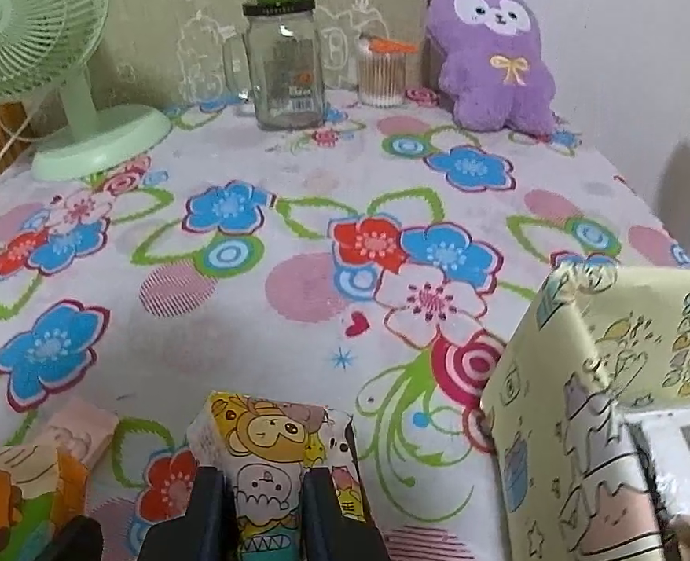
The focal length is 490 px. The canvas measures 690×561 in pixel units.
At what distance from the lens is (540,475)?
14.9 centimetres

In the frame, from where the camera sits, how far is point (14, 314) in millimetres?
291

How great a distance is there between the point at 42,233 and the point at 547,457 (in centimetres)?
41.8

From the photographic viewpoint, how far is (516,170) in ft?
1.41

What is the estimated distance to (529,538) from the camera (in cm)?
14.9

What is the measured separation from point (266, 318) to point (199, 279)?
6.2 centimetres

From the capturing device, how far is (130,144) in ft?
1.56

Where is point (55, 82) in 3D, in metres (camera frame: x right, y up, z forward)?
(-0.265, 0.206, 0.381)

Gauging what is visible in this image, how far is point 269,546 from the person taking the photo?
98mm

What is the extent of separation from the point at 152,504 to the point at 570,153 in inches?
19.66

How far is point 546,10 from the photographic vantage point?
1.786 feet

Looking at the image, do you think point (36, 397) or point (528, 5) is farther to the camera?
point (528, 5)

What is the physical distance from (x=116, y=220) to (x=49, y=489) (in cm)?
31.0

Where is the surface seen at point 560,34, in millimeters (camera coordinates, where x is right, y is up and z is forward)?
(309, 349, 564)

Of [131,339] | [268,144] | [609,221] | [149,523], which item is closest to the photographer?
[149,523]

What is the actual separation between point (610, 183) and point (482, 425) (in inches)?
13.07

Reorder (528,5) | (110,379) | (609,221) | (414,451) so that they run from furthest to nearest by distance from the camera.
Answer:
(528,5) > (609,221) > (110,379) > (414,451)

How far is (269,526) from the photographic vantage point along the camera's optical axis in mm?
101

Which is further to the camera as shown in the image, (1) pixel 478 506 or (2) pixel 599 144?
(2) pixel 599 144

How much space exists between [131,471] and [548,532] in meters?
0.19

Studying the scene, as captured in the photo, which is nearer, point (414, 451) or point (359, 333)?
point (414, 451)

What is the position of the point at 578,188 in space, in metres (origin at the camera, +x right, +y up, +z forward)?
(0.220, 0.092, 0.413)

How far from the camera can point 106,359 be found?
0.26 metres
